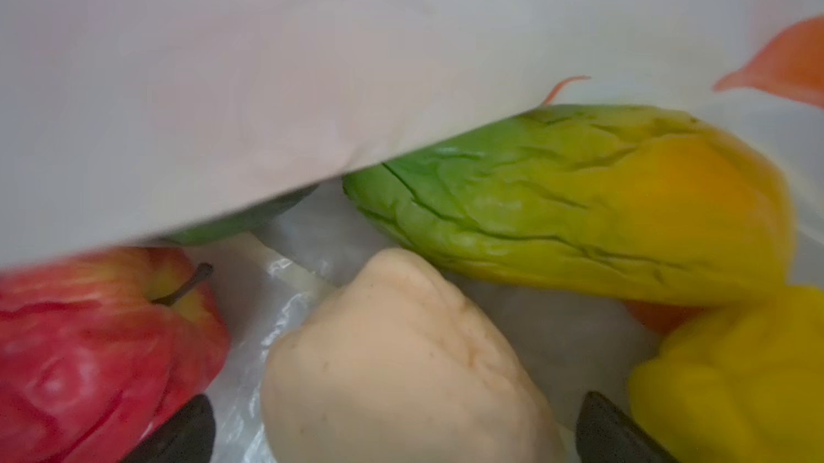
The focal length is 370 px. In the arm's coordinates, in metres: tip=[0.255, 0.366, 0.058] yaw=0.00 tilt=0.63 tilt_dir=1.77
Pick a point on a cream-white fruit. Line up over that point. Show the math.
Cream-white fruit: at (407, 414)
Where the gripper would land: (393, 412)
Gap right in the picture ≈ 0.005 m
Gap up in the picture ≈ 0.004 m
Picture right, in the arm's axes = (cos(yaw), sin(yaw)) = (cos(0.00), sin(0.00)) = (1.000, 0.000)
Picture up, in the arm's axes = (-sin(yaw), cos(yaw)) = (0.000, 1.000)
Move = gap right * picture right + gap up * picture up = 0.005 * (1.000, 0.000) + 0.004 * (0.000, 1.000) = (0.005, 0.004) m
New position = tip + move = (0.255, 0.366) + (0.005, 0.004) = (0.260, 0.370) m
Length of the move = sqrt(0.005^2 + 0.004^2) = 0.006 m
Lined up to begin with (within 0.02 m)? 0.006 < 0.02, so yes
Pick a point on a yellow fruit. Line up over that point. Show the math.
Yellow fruit: at (786, 391)
Where the gripper would land: (393, 412)
Gap right in the picture ≈ 0.084 m
Gap up in the picture ≈ 0.010 m
Picture right, in the arm's axes = (cos(yaw), sin(yaw)) = (cos(0.00), sin(0.00)) = (1.000, 0.000)
Picture up, in the arm's axes = (-sin(yaw), cos(yaw)) = (0.000, 1.000)
Move = gap right * picture right + gap up * picture up = 0.084 * (1.000, 0.000) + 0.010 * (0.000, 1.000) = (0.084, 0.010) m
New position = tip + move = (0.255, 0.366) + (0.084, 0.010) = (0.339, 0.376) m
Length of the move = sqrt(0.084^2 + 0.010^2) = 0.085 m
Lined up to begin with (within 0.02 m)? 0.085 >= 0.02, so no
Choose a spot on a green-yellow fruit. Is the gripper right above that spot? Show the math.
Green-yellow fruit: at (609, 200)
Where the gripper would land: (393, 412)
Gap right in the picture ≈ 0.053 m
Gap up in the picture ≈ 0.049 m
Picture right, in the arm's axes = (cos(yaw), sin(yaw)) = (cos(0.00), sin(0.00)) = (1.000, 0.000)
Picture up, in the arm's axes = (-sin(yaw), cos(yaw)) = (0.000, 1.000)
Move = gap right * picture right + gap up * picture up = 0.053 * (1.000, 0.000) + 0.049 * (0.000, 1.000) = (0.053, 0.049) m
New position = tip + move = (0.255, 0.366) + (0.053, 0.049) = (0.308, 0.415) m
Length of the move = sqrt(0.053^2 + 0.049^2) = 0.072 m
Lined up (within 0.02 m)? 0.072 >= 0.02, so no
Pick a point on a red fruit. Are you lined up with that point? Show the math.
Red fruit: at (47, 366)
Where the gripper would land: (393, 412)
Gap right in the picture ≈ -0.082 m
Gap up in the picture ≈ 0.013 m
Picture right, in the arm's axes = (cos(yaw), sin(yaw)) = (cos(0.00), sin(0.00)) = (1.000, 0.000)
Picture up, in the arm's axes = (-sin(yaw), cos(yaw)) = (0.000, 1.000)
Move = gap right * picture right + gap up * picture up = -0.082 * (1.000, 0.000) + 0.013 * (0.000, 1.000) = (-0.082, 0.013) m
New position = tip + move = (0.255, 0.366) + (-0.082, 0.013) = (0.173, 0.379) m
Length of the move = sqrt((-0.082)^2 + 0.013^2) = 0.083 m
Lined up (within 0.02 m)? 0.083 >= 0.02, so no
